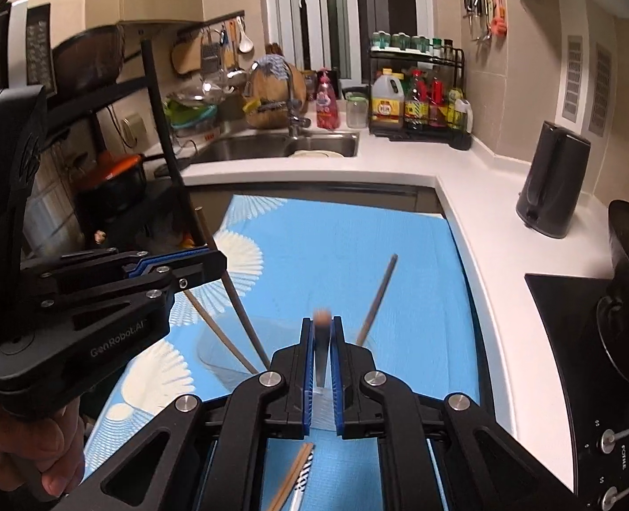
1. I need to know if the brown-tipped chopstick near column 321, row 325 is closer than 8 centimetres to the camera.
no
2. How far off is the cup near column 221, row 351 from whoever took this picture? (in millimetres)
226
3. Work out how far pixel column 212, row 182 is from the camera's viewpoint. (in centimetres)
81.9
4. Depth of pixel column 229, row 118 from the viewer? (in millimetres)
1190
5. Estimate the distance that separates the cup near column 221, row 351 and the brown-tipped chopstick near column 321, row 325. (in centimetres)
15.6
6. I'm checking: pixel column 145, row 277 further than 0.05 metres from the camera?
yes
